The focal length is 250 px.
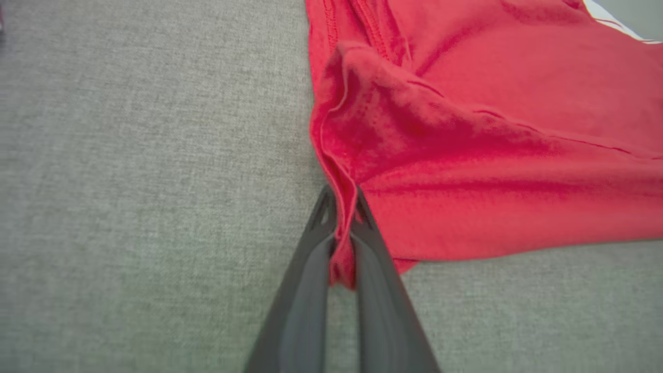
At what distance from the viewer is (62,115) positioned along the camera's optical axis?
9.6cm

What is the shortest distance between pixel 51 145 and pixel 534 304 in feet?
0.673

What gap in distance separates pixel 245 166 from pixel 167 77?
56 mm

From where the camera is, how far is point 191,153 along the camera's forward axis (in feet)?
0.325

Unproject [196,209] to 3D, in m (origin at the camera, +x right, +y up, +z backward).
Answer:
(-0.050, -0.011, -0.092)

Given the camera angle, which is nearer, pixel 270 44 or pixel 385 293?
pixel 385 293

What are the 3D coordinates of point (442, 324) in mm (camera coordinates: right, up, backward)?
(43, -56, -96)

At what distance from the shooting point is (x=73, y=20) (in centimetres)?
11.5

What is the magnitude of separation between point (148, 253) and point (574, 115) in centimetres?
24.0

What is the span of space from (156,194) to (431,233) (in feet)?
0.360

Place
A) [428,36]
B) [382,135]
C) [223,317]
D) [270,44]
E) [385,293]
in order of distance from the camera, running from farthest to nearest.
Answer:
1. [428,36]
2. [270,44]
3. [382,135]
4. [223,317]
5. [385,293]

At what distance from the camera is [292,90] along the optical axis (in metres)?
0.119

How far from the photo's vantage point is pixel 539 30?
18.9 centimetres

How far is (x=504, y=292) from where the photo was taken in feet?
0.339

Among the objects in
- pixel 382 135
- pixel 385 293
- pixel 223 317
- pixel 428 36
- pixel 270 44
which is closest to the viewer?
pixel 385 293

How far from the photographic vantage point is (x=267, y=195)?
99mm

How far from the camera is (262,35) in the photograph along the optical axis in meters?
0.131

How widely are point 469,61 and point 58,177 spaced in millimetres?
214

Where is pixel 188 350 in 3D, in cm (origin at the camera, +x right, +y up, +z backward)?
(-4.6, -5.5, -7.8)

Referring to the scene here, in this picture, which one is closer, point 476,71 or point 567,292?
point 567,292

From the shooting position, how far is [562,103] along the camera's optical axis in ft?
0.525

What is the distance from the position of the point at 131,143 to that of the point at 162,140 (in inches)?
0.45
